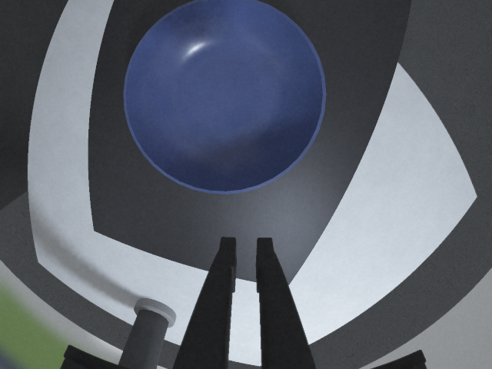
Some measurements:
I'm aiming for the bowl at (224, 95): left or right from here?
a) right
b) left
b
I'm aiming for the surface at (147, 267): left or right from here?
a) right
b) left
b
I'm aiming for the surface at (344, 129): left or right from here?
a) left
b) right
b
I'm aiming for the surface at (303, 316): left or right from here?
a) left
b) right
b
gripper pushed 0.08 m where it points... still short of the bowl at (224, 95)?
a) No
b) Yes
b
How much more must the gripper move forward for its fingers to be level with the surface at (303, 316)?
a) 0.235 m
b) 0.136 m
b
